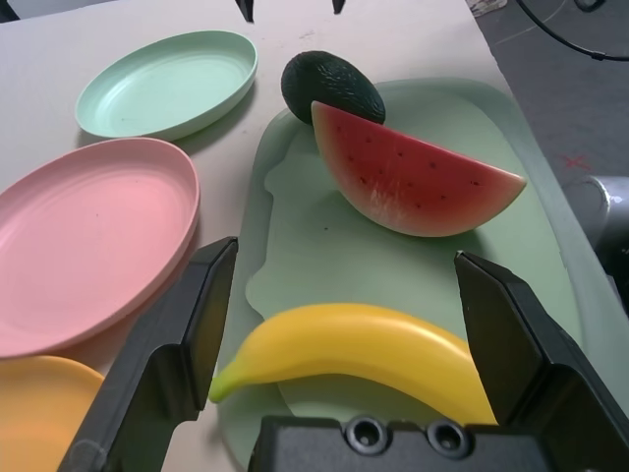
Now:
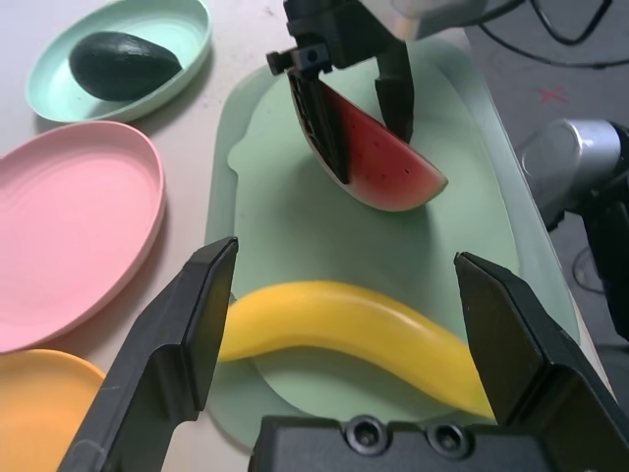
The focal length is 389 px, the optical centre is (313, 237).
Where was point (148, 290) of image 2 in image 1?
hidden
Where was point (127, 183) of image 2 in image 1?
[160, 198]
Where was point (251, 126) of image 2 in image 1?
[289, 152]
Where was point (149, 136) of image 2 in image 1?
[189, 154]
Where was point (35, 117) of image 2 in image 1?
[80, 131]
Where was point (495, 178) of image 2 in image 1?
[544, 214]
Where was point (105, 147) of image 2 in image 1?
[143, 163]
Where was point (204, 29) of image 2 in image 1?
[250, 65]
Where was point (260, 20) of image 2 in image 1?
hidden
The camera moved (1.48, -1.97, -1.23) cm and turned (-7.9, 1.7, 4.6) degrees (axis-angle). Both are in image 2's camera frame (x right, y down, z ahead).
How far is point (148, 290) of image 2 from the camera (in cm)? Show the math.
In image 1: hidden, so can't triangulate
Depth by eye ≈ 27.0 cm
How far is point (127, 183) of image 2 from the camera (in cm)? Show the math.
In image 1: (160, 198)
Lens distortion: small
Without the rotation = (160, 198) rotated by (7.9, -1.7, -4.6) degrees = (138, 155)
Parallax in y = 155 - 183 = -28 px
Pixels from centre = 155 - 237 = -82 px
Depth = (focal length · move down - pixels from centre · move ahead) / parallax = (389 · (-1.97) - (-82) · (-1.23)) / (-28) = (-766.33 - 100.86) / (-28) = -867.19 / (-28) = 31.0 cm
